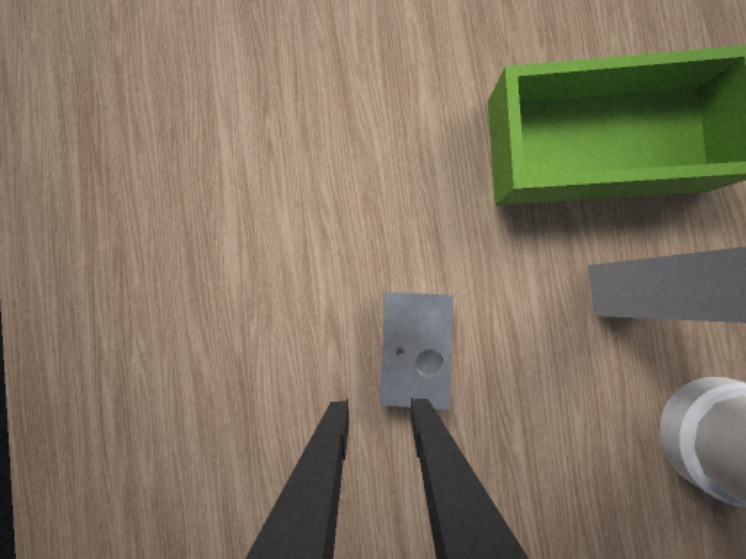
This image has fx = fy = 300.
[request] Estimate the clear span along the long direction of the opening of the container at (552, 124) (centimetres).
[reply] 15.7
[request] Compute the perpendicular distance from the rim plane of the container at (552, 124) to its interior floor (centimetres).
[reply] 3.2
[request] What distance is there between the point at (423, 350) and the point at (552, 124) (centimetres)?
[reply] 21.6
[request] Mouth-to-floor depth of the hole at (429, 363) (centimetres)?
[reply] 0.9
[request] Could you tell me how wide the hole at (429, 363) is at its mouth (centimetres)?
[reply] 2.2
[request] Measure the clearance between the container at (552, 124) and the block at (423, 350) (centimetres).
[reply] 8.7
